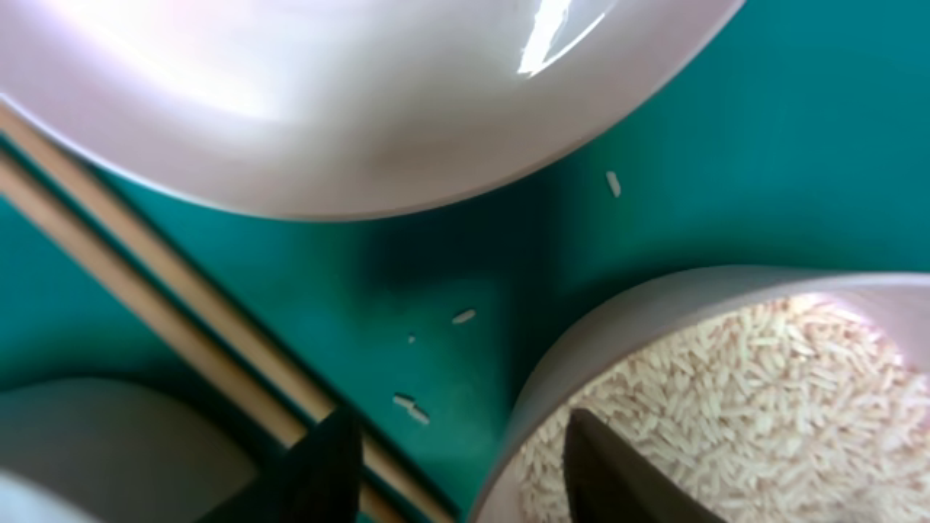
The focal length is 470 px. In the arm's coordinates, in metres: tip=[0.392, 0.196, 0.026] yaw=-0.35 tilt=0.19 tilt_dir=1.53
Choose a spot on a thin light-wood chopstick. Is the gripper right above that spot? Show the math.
Thin light-wood chopstick: at (23, 191)
Going straight down, the gripper lands at: (467, 366)
Error right in the picture ≈ -0.114 m
Error up in the picture ≈ 0.045 m
Picture right, in the arm's axes = (cos(yaw), sin(yaw)) = (cos(-0.35), sin(-0.35)) = (0.939, -0.343)
Picture up, in the arm's axes = (-sin(yaw), cos(yaw)) = (0.343, 0.939)
Move = error right * picture right + error up * picture up = -0.114 * (0.939, -0.343) + 0.045 * (0.343, 0.939) = (-0.092, 0.081) m
New position = tip + move = (0.392, 0.196) + (-0.092, 0.081) = (0.300, 0.277) m
Length of the move = sqrt((-0.092)^2 + 0.081^2) = 0.123 m
Lined up (within 0.02 m)? 0.123 >= 0.02, so no
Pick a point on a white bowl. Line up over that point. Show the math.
White bowl: at (324, 109)
Going straight down, the gripper lands at: (467, 366)
Error right in the picture ≈ -0.033 m
Error up in the picture ≈ 0.065 m
Picture right, in the arm's axes = (cos(yaw), sin(yaw)) = (cos(-0.35), sin(-0.35)) = (0.939, -0.343)
Picture up, in the arm's axes = (-sin(yaw), cos(yaw)) = (0.343, 0.939)
Move = error right * picture right + error up * picture up = -0.033 * (0.939, -0.343) + 0.065 * (0.343, 0.939) = (-0.009, 0.072) m
New position = tip + move = (0.392, 0.196) + (-0.009, 0.072) = (0.383, 0.268) m
Length of the move = sqrt((-0.009)^2 + 0.072^2) = 0.073 m
Lined up before the move (within 0.02 m)? 0.073 >= 0.02, so no
